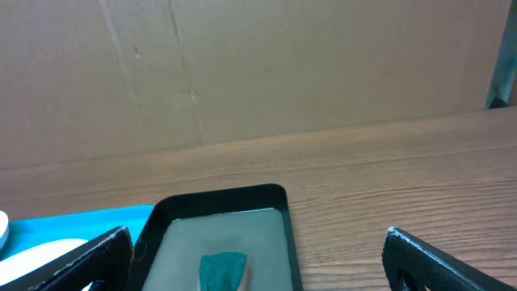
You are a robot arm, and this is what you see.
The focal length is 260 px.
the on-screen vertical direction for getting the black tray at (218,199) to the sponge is down
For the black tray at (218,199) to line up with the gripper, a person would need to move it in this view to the right.
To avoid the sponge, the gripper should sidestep right.
